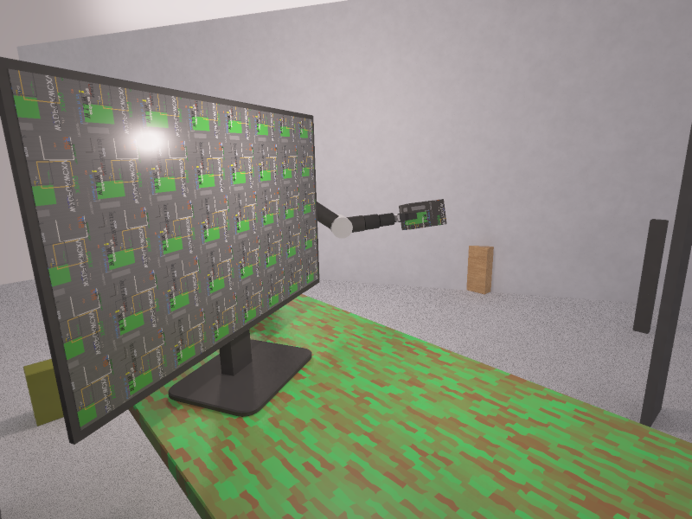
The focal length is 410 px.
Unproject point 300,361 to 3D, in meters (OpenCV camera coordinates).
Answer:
(-0.083, 0.185, 0.752)

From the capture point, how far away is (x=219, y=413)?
24.32 inches

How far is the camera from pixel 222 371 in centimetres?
71.1

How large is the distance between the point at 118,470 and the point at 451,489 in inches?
66.41

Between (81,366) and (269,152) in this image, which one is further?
(269,152)

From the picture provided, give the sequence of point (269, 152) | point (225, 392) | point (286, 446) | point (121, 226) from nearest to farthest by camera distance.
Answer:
1. point (121, 226)
2. point (286, 446)
3. point (225, 392)
4. point (269, 152)

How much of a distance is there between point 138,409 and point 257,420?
19.2 centimetres

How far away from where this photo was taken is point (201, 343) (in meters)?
0.609

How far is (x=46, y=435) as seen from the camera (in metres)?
1.889

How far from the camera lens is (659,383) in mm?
1821

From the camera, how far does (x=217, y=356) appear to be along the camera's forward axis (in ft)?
2.542

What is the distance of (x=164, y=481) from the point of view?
160.5cm

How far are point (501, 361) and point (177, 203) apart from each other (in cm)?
235.4

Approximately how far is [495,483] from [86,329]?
485mm

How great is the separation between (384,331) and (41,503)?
1538 millimetres

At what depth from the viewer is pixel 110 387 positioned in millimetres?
469

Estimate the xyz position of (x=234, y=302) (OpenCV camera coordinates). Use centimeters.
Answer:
(-18.2, 7.0, 67.6)

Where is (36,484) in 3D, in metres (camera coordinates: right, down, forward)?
(-1.199, 0.874, 1.601)

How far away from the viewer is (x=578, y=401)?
62.9cm

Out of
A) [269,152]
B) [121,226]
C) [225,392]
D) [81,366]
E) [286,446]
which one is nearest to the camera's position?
[81,366]

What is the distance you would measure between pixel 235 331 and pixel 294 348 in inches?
6.05

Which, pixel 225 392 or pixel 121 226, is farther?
pixel 225 392

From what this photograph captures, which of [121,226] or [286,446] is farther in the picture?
[286,446]
